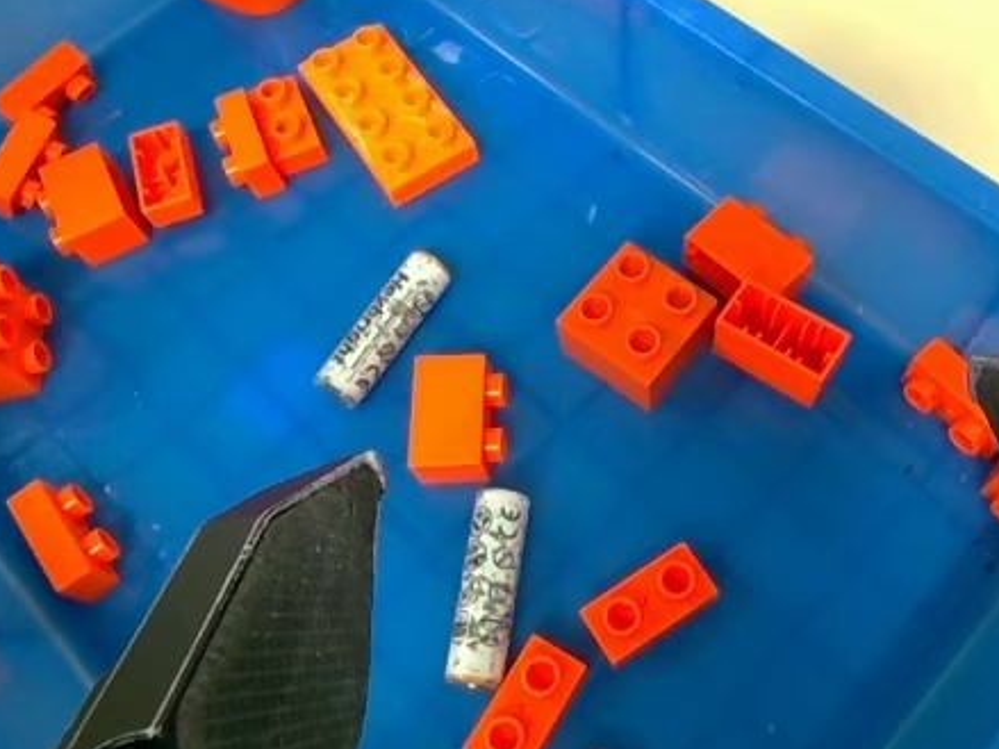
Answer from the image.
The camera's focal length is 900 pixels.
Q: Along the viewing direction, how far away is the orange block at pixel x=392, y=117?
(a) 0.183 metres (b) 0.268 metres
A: (b)
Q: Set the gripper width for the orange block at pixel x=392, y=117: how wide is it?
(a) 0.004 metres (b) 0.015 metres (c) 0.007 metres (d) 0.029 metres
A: (d)
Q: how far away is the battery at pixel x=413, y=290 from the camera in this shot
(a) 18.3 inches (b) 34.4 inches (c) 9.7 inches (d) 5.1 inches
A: (c)
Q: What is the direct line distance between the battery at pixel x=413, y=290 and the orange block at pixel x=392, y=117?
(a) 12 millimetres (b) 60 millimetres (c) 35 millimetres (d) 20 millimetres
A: (b)
